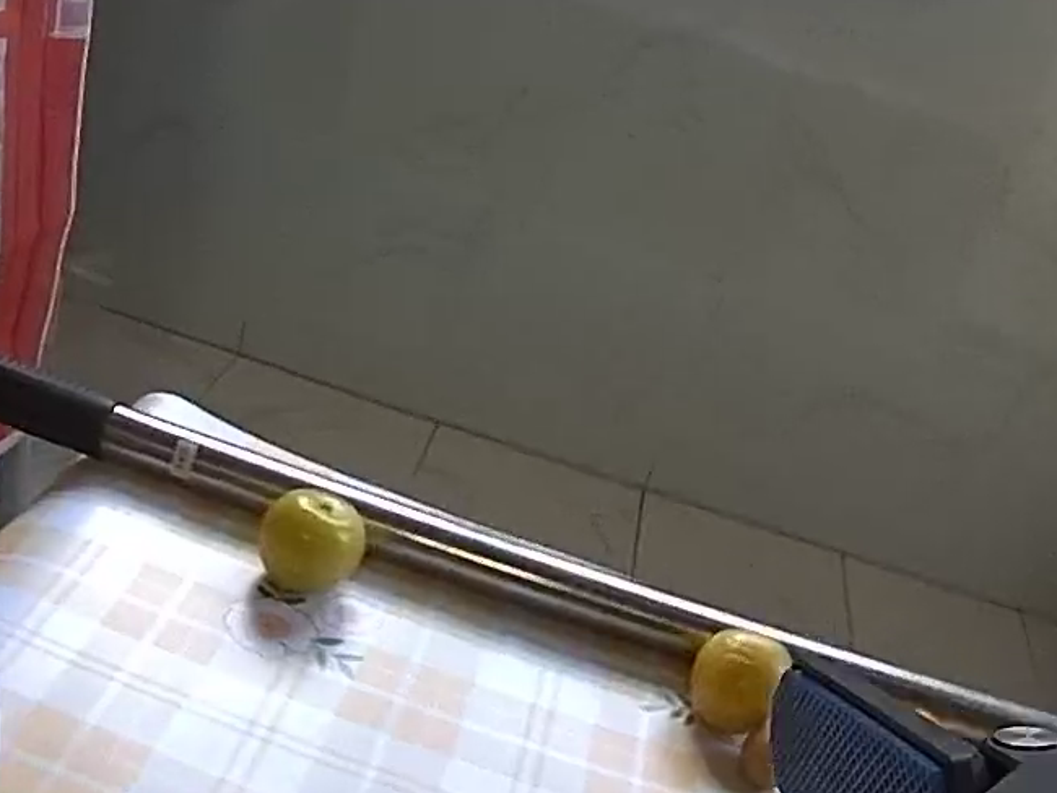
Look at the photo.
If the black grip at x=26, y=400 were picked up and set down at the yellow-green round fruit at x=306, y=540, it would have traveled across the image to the right.
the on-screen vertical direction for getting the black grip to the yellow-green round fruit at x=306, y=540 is down
